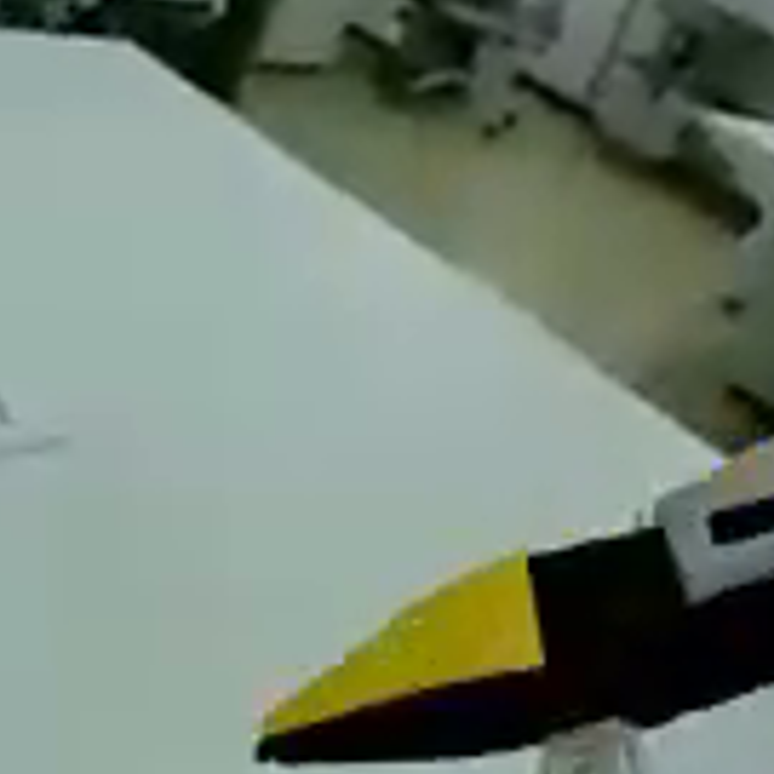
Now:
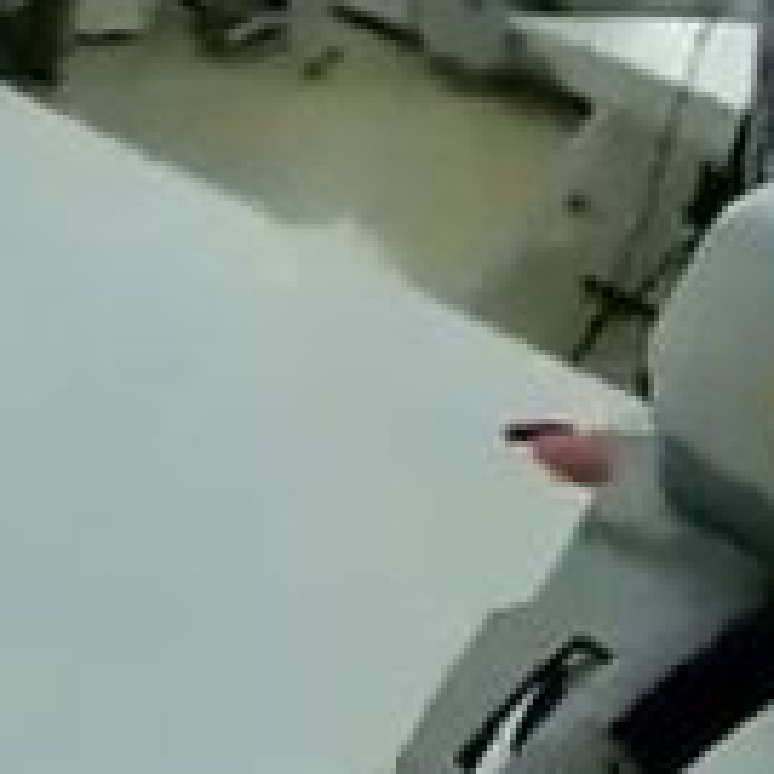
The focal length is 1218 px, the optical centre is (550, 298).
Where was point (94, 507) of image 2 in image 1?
[253, 529]
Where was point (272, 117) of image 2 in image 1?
[444, 172]
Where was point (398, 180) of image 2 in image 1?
[557, 256]
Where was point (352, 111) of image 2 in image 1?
[522, 179]
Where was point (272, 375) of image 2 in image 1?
[444, 428]
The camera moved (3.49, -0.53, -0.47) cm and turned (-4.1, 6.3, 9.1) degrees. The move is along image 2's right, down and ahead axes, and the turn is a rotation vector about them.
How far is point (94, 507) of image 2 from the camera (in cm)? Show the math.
In image 1: (253, 529)
Lens distortion: too large to triangulate
Depth by eye: about 56.3 cm
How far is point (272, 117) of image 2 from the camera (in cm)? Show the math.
In image 1: (444, 172)
Lens distortion: small
Corrected for the turn = (444, 172) rotated by (4.1, -6.3, -9.1) degrees = (280, 110)
Disparity in x = 280 - 272 = 8 px, too small to triangulate
Depth by eye: about 387.9 cm
